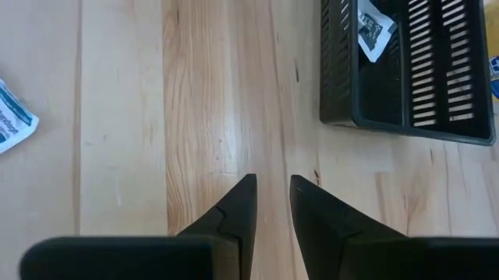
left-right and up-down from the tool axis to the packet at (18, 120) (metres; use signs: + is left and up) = +0.13, +0.02
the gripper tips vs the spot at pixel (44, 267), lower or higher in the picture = higher
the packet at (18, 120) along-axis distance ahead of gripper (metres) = 0.03
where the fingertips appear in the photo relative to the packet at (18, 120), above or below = below
